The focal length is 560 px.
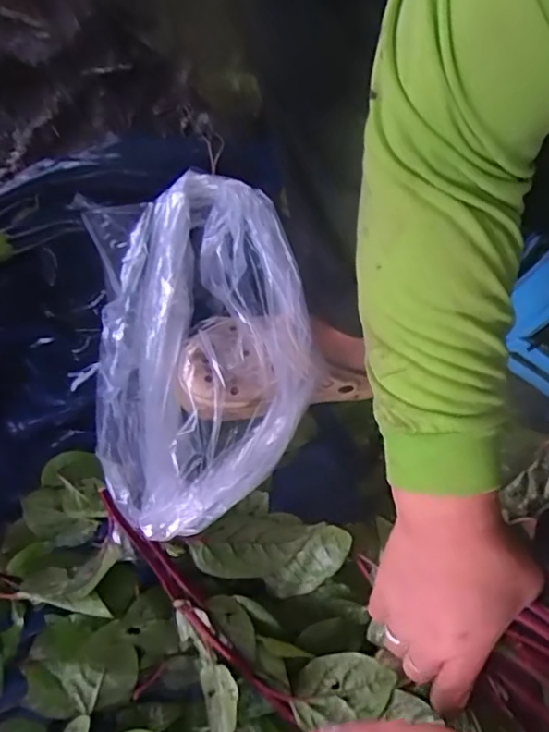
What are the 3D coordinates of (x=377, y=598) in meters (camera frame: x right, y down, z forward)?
(0.073, 0.164, 0.394)

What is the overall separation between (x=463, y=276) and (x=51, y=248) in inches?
19.61

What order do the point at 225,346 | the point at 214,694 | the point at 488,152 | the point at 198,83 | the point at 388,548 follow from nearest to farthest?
the point at 488,152, the point at 388,548, the point at 214,694, the point at 225,346, the point at 198,83

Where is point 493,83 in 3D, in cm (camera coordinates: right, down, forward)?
(9.6, -12.4, 24.6)

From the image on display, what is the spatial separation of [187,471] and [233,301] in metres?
0.17

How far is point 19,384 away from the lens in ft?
1.89

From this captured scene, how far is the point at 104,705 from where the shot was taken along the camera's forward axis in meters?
0.46

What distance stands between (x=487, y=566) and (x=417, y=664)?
0.321 feet

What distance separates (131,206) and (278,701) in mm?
529

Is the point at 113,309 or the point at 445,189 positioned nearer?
the point at 445,189

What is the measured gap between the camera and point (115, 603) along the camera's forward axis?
0.49 metres

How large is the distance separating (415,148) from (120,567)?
0.42m

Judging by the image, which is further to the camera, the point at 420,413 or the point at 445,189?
the point at 420,413

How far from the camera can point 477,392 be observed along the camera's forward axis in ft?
1.03

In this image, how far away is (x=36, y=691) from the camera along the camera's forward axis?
0.46 meters

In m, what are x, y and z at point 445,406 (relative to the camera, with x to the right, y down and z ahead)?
(0.096, 0.023, 0.317)

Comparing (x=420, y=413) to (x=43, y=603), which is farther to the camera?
(x=43, y=603)

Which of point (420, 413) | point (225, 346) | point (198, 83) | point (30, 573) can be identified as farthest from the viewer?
point (198, 83)

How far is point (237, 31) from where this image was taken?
1.10 m

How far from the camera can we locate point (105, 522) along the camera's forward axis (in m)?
0.53

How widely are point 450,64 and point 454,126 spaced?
2.7cm

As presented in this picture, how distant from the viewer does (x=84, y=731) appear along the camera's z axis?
0.44 meters

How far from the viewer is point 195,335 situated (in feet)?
1.90
